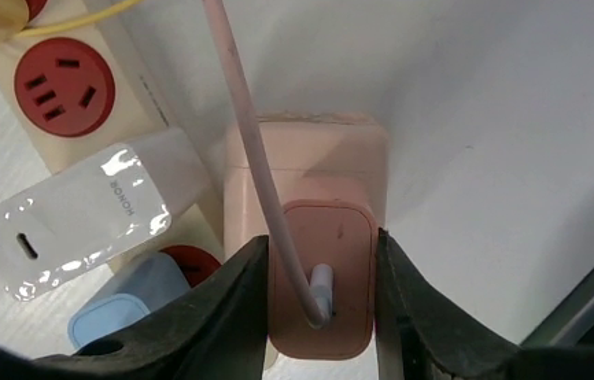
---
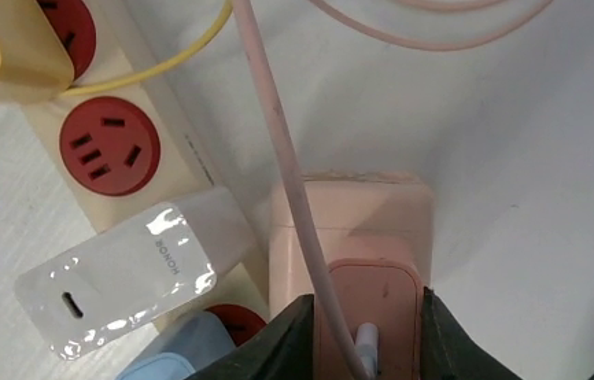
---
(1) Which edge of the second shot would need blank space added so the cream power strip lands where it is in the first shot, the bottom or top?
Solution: bottom
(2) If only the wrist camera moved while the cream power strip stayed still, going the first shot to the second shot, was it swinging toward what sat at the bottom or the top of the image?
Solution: the top
